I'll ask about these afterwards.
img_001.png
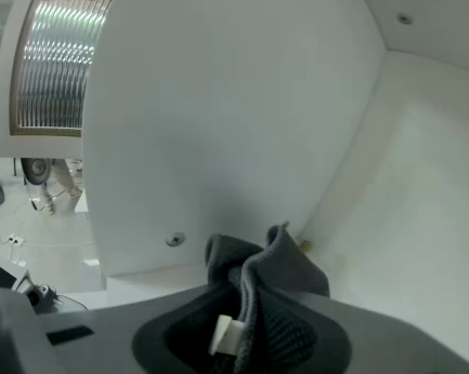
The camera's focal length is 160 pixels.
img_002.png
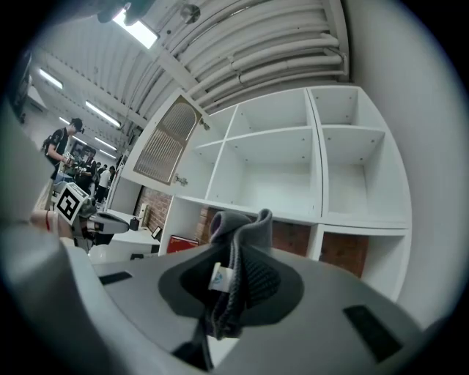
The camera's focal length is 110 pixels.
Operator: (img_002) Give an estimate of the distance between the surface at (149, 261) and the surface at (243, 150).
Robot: 0.586 m
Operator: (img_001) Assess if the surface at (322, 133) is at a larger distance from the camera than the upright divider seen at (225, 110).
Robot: yes
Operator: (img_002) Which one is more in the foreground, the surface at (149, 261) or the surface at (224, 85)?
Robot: the surface at (149, 261)
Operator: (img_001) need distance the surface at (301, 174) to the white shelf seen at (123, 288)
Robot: 0.186 m
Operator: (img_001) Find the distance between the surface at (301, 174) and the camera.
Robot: 0.153 m
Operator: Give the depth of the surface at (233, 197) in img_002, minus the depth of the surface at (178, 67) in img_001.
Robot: 0.557 m
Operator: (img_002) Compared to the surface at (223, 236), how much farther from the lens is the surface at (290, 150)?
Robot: 0.371 m
